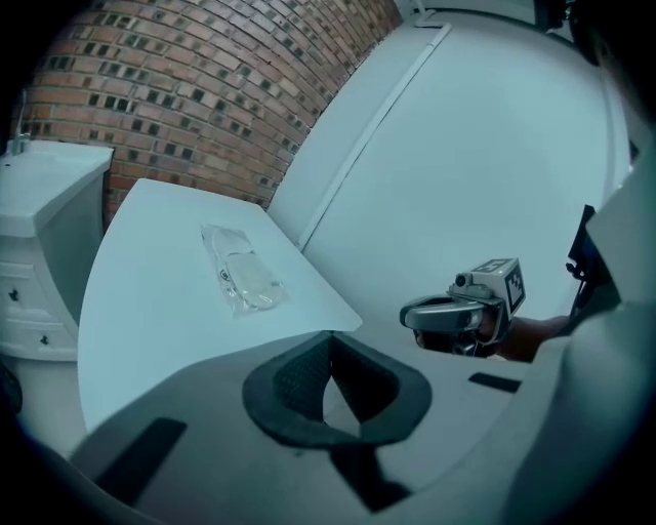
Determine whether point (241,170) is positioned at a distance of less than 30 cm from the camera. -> No
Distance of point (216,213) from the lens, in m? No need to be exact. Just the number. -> 0.49
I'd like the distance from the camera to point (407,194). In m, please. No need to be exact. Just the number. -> 0.47
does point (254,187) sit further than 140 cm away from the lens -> No
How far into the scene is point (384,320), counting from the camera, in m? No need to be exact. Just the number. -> 0.49
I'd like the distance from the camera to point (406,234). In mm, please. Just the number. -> 469
